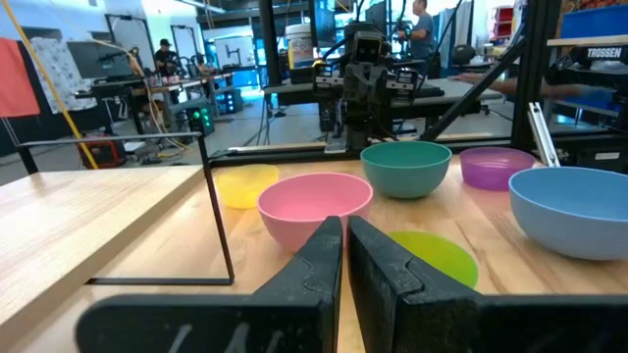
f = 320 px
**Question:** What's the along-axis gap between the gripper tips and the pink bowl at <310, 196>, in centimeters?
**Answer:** Roughly 34 centimeters ahead of the tips.

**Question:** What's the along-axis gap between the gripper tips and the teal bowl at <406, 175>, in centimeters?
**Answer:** Roughly 35 centimeters ahead of the tips.

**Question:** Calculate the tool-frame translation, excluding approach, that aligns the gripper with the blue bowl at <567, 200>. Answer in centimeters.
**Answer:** To center the blue bowl at <567, 200> on the tool axis, the gripper moves 31 centimeters right and 11 centimeters down.

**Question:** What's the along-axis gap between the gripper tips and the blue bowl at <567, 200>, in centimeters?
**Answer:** Roughly 28 centimeters ahead of the tips.

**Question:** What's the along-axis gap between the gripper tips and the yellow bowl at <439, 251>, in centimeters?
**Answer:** Roughly 19 centimeters ahead of the tips.

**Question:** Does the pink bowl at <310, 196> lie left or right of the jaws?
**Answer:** Going by the photo, left.

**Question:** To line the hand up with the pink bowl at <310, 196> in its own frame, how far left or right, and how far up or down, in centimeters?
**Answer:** The gripper should go 2 centimeters left and 13 centimeters down.

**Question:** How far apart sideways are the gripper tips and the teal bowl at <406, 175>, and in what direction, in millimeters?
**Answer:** Best guess: 122 millimeters right.

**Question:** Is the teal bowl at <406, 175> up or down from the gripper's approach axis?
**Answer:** In the tool frame, pointing straight at the teal bowl at <406, 175> requires the gripper to move down.

